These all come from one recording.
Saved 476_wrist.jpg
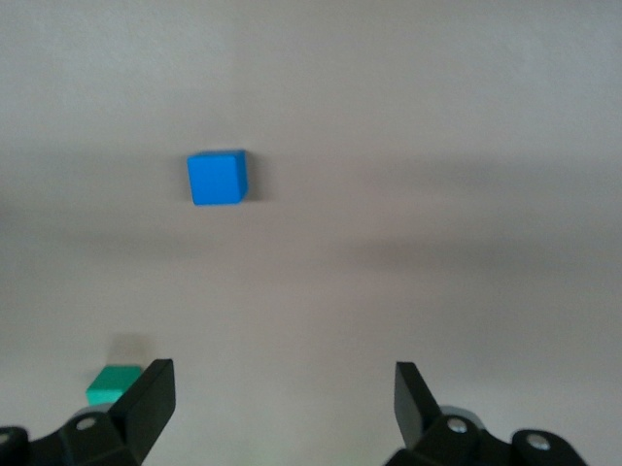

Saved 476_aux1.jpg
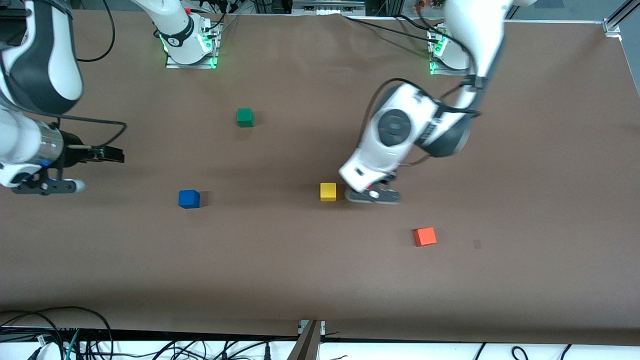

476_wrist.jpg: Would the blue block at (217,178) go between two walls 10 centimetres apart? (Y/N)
Y
